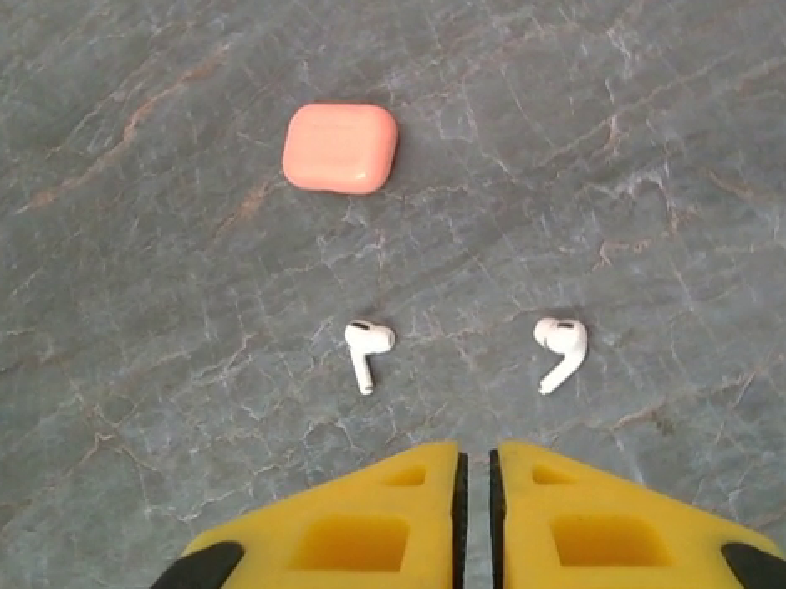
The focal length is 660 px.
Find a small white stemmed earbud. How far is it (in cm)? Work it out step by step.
Position in the image: (365, 338)
Endpoints: (369, 322), (369, 394)
Size in the image = 394 - 322 = 72 px
Actual size: about 3.3 cm
Depth = focal length * actual size / size in the image = 660 * 3.3 / 72 = 30.2 cm
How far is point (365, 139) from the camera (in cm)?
31.4
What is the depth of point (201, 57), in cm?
39.4
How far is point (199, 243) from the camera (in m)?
0.360
